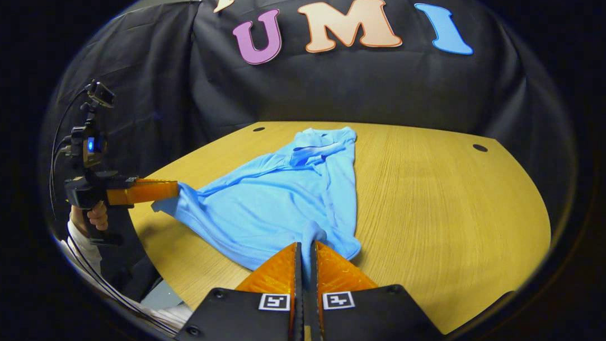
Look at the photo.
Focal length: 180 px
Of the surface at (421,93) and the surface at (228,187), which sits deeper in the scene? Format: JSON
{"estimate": "surface at (421,93)"}
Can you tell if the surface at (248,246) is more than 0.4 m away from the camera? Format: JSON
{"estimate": false}
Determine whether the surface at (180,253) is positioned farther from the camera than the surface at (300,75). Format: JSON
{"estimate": false}
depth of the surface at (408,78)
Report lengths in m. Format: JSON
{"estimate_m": 0.474}
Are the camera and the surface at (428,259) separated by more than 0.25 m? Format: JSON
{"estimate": false}
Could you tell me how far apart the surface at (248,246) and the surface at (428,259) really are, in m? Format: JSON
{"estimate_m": 0.238}
